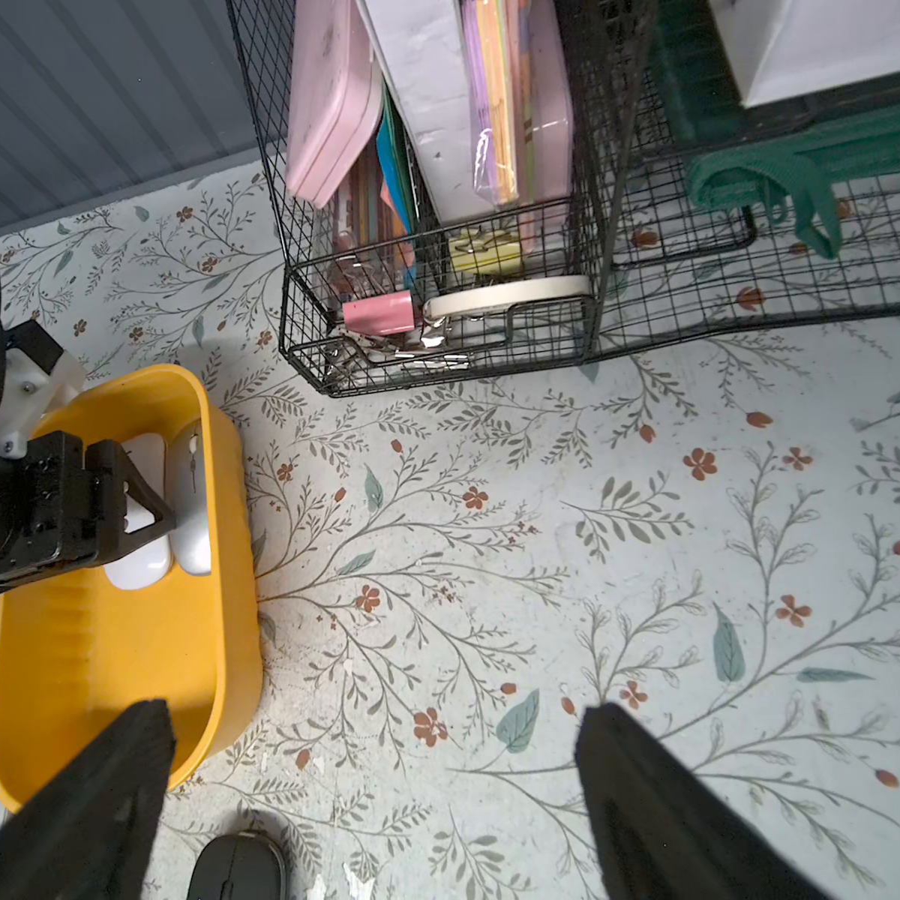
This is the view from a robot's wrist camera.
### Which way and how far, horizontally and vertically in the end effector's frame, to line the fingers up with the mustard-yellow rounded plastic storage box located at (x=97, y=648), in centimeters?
To line the gripper up with the mustard-yellow rounded plastic storage box located at (x=97, y=648) in its own frame, it should move 20.2 centimeters to the left and 19.7 centimeters down.

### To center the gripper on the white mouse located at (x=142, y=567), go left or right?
I'd say left.

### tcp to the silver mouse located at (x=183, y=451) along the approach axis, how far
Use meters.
0.267 meters more.

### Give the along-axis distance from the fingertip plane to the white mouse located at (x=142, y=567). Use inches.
About 8.7 inches, forward only.

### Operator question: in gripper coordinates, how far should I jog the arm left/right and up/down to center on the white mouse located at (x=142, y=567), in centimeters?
The in-plane displacement from the gripper axis to the white mouse located at (x=142, y=567) amounts to 17.1 centimeters to the left and 14.9 centimeters down.

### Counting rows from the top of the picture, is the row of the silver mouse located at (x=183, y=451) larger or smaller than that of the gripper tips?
The row number is smaller for the silver mouse located at (x=183, y=451).

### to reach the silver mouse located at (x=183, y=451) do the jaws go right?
no

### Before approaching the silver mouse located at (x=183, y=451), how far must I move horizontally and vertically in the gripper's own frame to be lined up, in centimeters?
The alignment correction needed for the silver mouse located at (x=183, y=451) in gripper coordinates is 14.7 centimeters to the left and 8.6 centimeters down.

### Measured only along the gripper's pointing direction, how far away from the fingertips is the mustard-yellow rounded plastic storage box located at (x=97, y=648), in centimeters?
The mustard-yellow rounded plastic storage box located at (x=97, y=648) is 19.6 centimeters ahead.

